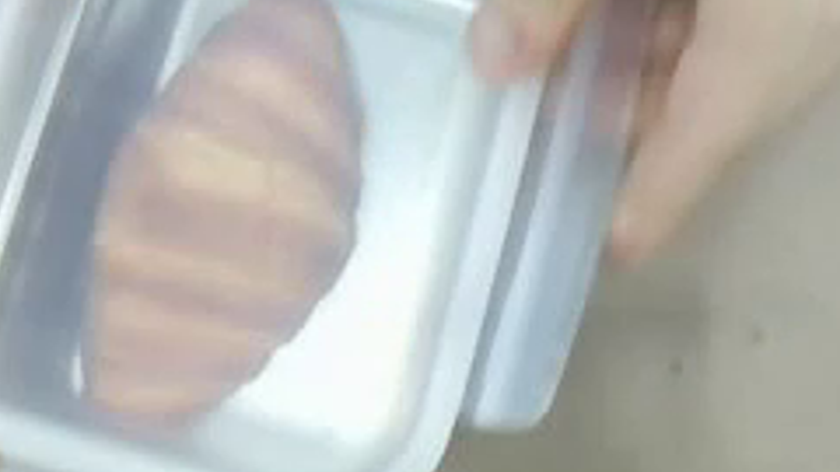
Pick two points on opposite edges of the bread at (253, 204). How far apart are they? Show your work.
Physical size ~ 6.6 cm
Edge pixels: (105, 185), (355, 217)
Apparent size = sqrt((355 - 105)**2 + (217 - 185)**2) = 252 px
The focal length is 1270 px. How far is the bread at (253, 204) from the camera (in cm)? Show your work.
Distance from the camera = focal length * physical size / apparent size = 1270 * 6.6 / 252 = 33.3 cm
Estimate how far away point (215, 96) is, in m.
0.322
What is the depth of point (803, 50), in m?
0.236
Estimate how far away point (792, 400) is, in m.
0.379
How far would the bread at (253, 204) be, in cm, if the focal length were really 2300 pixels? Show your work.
Distance from the camera = focal length * physical size / apparent size = 2300 * 6.6 / 252 = 60.2 cm
